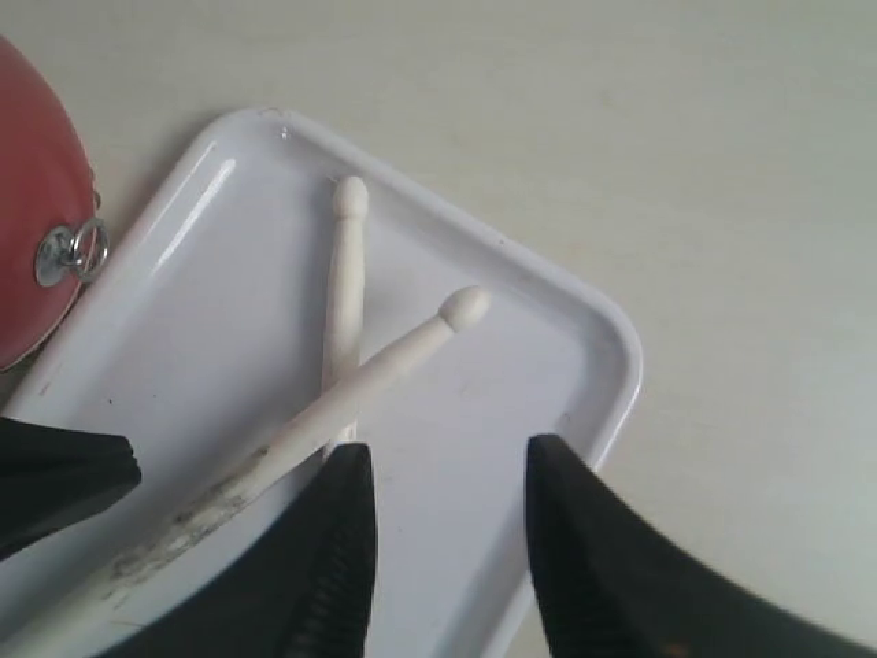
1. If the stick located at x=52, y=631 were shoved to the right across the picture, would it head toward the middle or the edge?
the middle
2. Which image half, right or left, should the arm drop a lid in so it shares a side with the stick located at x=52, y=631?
left
